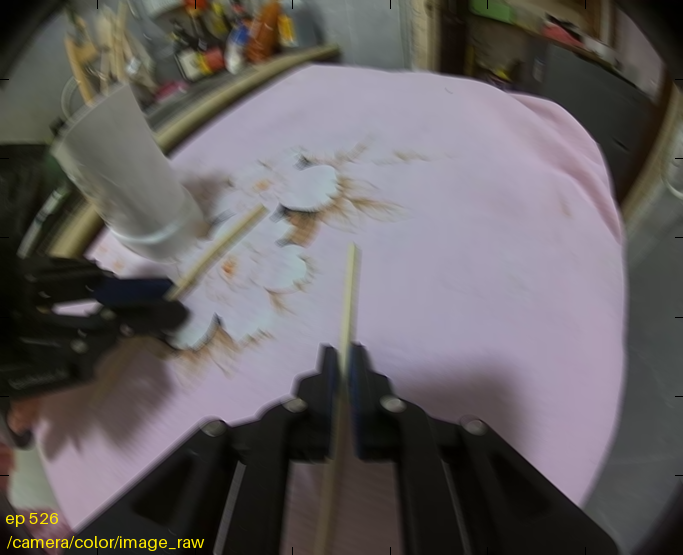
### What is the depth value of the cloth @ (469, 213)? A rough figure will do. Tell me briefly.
Maybe 0.15m.

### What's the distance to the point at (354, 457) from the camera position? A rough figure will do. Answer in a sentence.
It's 0.10m away.

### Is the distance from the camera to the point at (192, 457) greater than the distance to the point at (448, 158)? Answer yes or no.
No

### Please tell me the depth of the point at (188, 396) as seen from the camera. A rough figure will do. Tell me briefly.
0.12m from the camera.

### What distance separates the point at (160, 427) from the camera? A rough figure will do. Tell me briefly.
Looks like 0.11m.

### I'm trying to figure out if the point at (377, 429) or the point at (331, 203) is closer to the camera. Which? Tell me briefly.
The point at (377, 429), by the look of it.

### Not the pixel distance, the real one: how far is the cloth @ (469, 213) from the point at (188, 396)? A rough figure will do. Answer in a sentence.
They're about 0.20m apart.

